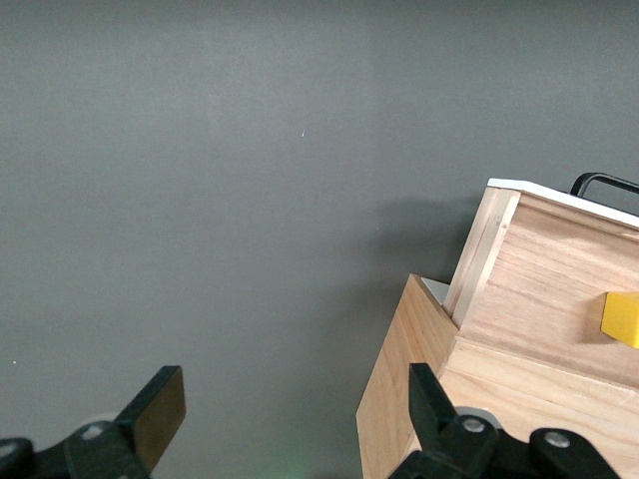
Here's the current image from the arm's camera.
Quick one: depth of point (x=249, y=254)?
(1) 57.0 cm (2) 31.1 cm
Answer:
1
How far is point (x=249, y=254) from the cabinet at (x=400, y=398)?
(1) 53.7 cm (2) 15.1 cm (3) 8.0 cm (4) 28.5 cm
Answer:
4
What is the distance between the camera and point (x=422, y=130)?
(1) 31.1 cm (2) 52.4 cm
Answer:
2
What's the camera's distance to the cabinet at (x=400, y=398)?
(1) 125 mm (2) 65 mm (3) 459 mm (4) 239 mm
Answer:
3
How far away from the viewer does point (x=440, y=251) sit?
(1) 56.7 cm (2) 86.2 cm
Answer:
1
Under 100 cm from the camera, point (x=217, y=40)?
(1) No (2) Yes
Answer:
2
